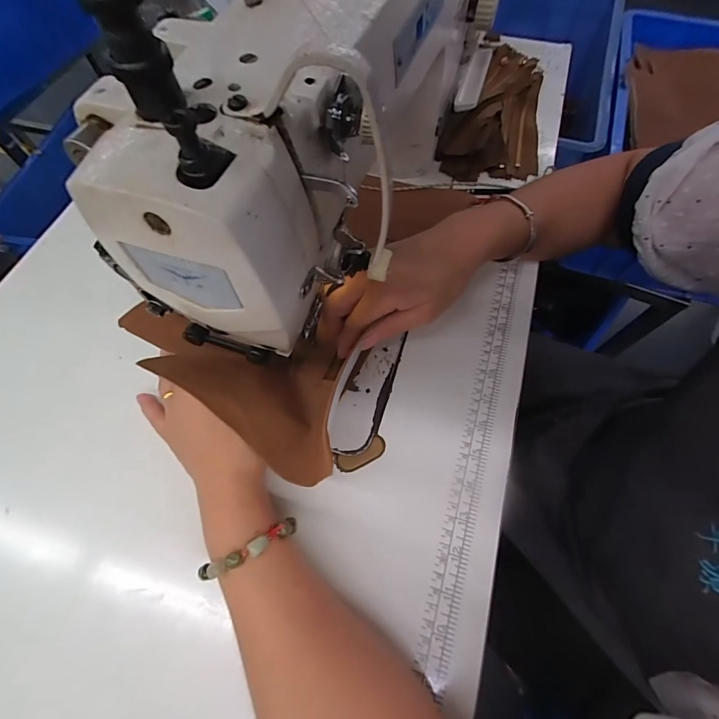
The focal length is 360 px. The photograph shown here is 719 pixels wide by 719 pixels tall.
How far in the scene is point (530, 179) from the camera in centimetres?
43.0

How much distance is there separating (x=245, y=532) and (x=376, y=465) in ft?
0.380

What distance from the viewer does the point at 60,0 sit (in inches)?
37.82

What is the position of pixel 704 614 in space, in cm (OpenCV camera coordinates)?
(19.1, 14.2, 20.2)

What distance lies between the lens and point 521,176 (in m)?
0.430

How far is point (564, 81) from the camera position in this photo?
0.508 meters

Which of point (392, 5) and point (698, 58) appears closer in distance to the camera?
point (392, 5)

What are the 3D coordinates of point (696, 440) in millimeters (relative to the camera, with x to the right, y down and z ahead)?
(226, 54, 243)

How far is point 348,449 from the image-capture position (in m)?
0.305

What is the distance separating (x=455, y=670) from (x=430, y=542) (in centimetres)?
7.7

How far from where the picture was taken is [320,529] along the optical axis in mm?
278

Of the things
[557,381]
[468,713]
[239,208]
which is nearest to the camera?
[239,208]

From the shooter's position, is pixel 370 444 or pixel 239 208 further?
pixel 370 444

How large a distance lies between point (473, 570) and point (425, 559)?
0.116 ft

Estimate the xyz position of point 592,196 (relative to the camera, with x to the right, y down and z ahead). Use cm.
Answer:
(21.3, -14.9, 33.3)

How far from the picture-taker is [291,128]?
14.4 cm

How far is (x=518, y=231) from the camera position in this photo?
12.28 inches

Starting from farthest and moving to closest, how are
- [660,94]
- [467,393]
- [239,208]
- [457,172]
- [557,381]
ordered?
[660,94]
[557,381]
[457,172]
[467,393]
[239,208]

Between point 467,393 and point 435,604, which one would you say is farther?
point 467,393

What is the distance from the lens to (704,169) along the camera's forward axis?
28.1 cm

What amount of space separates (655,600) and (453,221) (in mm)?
304

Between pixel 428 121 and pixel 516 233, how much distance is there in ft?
0.536

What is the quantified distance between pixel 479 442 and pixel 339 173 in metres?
0.233
